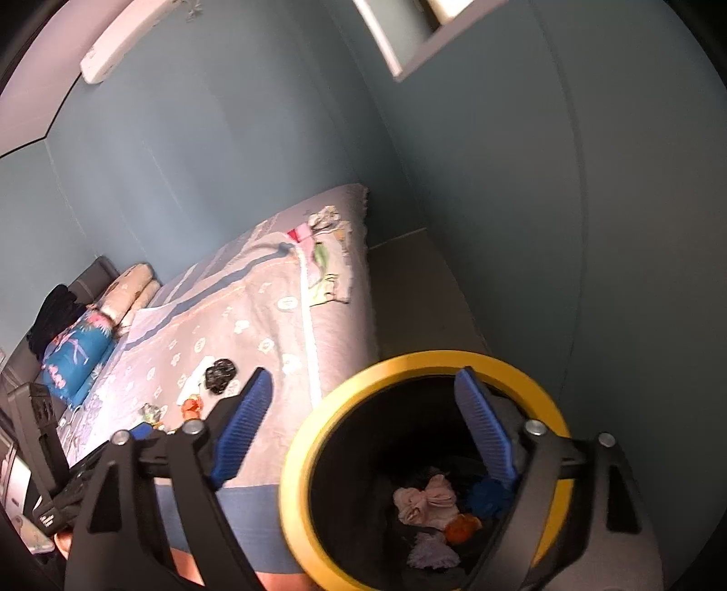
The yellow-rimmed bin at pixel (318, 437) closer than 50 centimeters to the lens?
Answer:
yep
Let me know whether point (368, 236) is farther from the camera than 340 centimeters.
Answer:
nope
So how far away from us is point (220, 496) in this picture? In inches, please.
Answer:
12 inches
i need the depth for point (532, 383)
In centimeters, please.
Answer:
22 centimeters
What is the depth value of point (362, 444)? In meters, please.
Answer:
0.30 meters
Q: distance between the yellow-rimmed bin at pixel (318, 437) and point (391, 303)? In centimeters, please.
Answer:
106 centimeters
